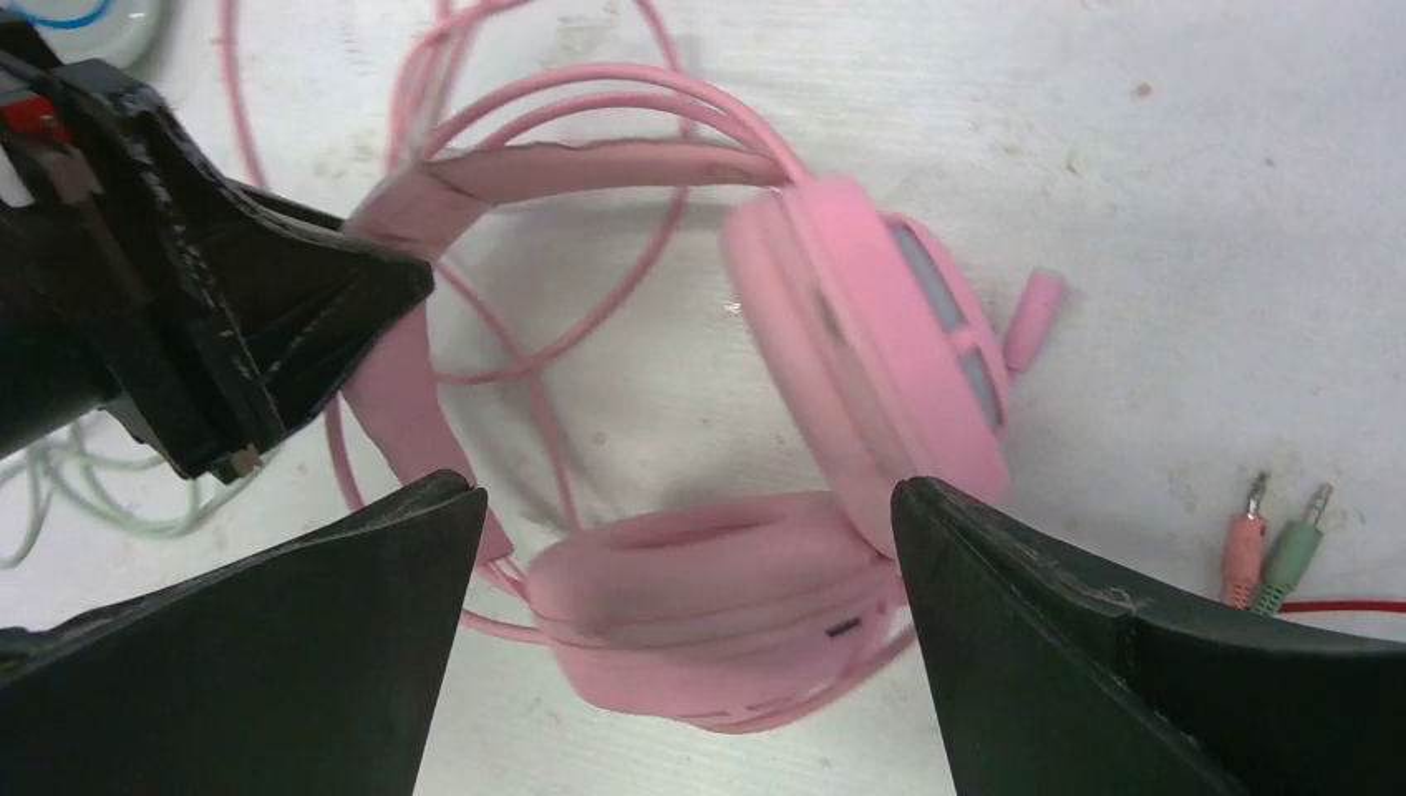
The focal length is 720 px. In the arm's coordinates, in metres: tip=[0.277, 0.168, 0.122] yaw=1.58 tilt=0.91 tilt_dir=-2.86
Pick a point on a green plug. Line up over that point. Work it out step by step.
Green plug: at (1295, 546)
Where the gripper would land: (792, 446)
Offset right in the image ≈ 0.151 m
Offset up in the image ≈ -0.024 m
Image right, in the arm's axes = (cos(yaw), sin(yaw)) = (cos(1.58), sin(1.58)) = (-0.009, 1.000)
Image up, in the arm's axes = (-sin(yaw), cos(yaw)) = (-1.000, -0.009)
Move = offset right × image right + offset up × image up = 0.151 × (-0.009, 1.000) + (-0.024) × (-1.000, -0.009) = (0.023, 0.151) m
New position = tip + move = (0.277, 0.168) + (0.023, 0.151) = (0.300, 0.319) m
Length of the move = √(0.023² + 0.151²) = 0.153 m
Lined up before moving (within 0.02 m)? 0.153 ≥ 0.02, so no
